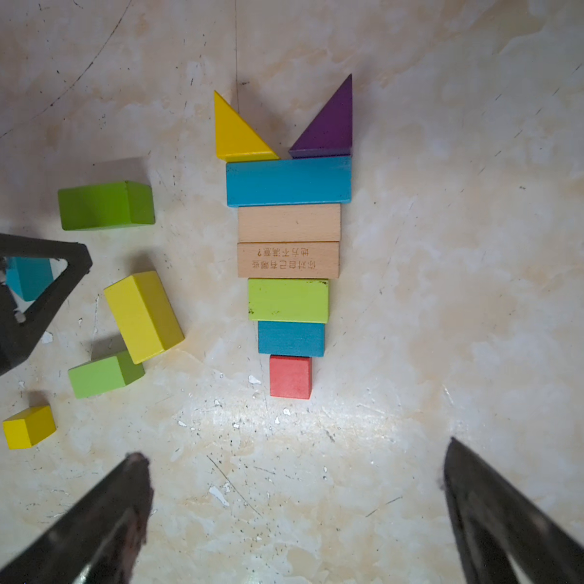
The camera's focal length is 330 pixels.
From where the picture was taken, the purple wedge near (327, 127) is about 20.9 centimeters away.
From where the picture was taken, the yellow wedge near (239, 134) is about 21.9 centimeters away.
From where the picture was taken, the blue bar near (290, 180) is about 22.9 centimeters away.
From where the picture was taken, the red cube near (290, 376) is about 24.5 centimeters away.
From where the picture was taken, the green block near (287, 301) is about 23.9 centimeters away.
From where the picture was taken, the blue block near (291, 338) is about 24.3 centimeters away.
